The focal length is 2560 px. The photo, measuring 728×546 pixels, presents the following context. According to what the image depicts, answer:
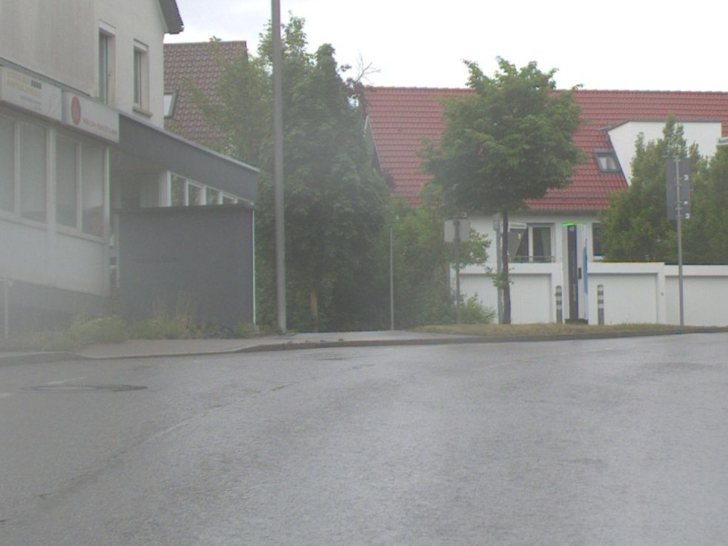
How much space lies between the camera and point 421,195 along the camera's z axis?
7331 centimetres

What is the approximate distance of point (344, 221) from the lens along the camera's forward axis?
202 feet

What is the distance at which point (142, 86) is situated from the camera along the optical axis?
47.6 metres

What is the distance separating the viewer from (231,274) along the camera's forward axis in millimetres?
40515

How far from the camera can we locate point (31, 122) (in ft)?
122

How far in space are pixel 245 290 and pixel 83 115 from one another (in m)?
3.83

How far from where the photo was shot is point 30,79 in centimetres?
3637

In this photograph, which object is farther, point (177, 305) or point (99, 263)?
point (99, 263)

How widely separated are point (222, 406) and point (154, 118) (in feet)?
82.7

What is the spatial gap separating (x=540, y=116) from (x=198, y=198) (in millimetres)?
6382

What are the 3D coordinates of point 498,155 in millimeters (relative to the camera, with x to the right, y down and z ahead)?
(2332, -2022, 44211)

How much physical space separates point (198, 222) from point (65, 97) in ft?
12.3

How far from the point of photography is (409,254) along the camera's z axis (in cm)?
6499

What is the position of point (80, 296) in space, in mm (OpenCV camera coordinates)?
(-4267, 352, 38618)

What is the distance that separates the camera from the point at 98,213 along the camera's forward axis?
3988cm

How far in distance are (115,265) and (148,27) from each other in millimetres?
8613

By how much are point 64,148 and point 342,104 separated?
23.6m

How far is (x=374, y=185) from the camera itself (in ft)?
201

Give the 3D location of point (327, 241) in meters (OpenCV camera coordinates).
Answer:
(-0.89, -0.75, 61.63)
